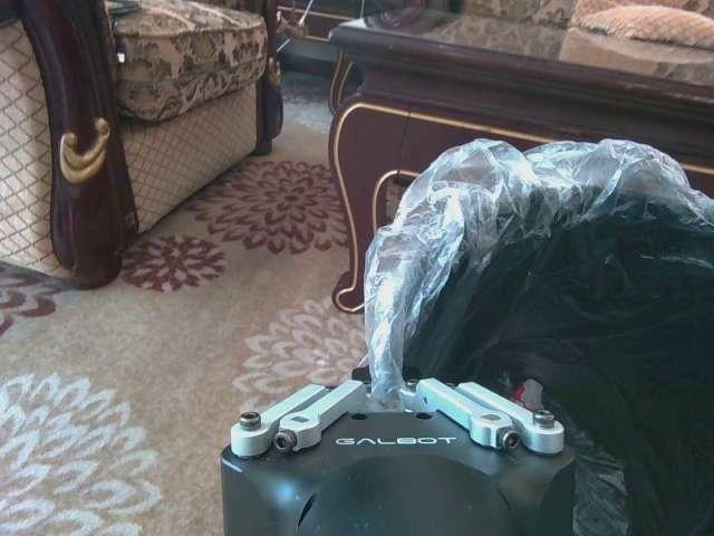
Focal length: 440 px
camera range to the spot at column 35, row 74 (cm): 63.6
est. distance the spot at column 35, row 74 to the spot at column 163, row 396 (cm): 51.1
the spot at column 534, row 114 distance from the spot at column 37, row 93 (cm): 72.5
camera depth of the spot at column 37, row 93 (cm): 64.8
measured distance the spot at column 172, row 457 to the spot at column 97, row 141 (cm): 52.7
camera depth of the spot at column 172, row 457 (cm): 60.0
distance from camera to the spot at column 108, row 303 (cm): 82.8
